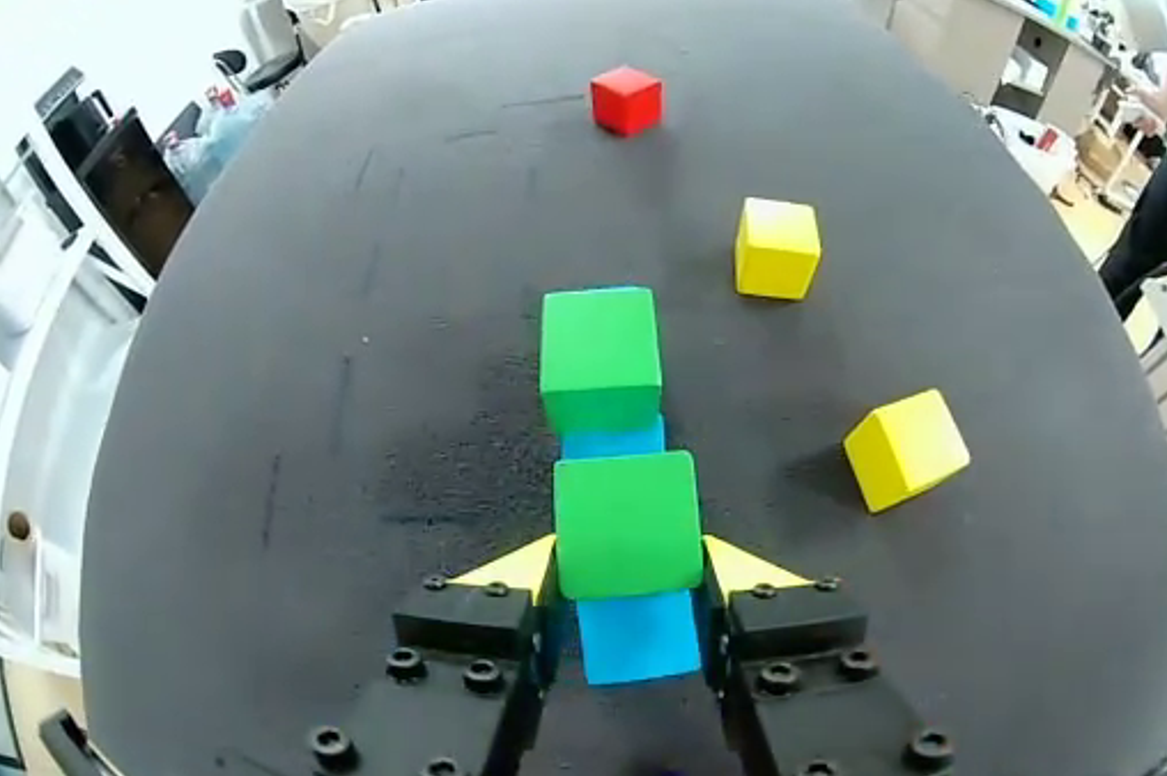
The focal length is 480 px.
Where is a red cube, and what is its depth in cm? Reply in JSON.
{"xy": [623, 95], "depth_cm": 24.4}
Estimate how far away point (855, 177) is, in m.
0.254
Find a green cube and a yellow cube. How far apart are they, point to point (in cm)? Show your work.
Green cube: at (630, 538), depth ≈ 9.5 cm
Yellow cube: at (906, 446), depth ≈ 13.7 cm
Gap across the image ≈ 9.0 cm
Depth gap = 13.7 − 9.5 = 4.2 cm
Total distance = √(gap across the image² + depth gap²) = √(9.0² + 4.2²) = 9.9 cm
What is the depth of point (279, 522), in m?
0.150
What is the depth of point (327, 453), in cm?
16.7
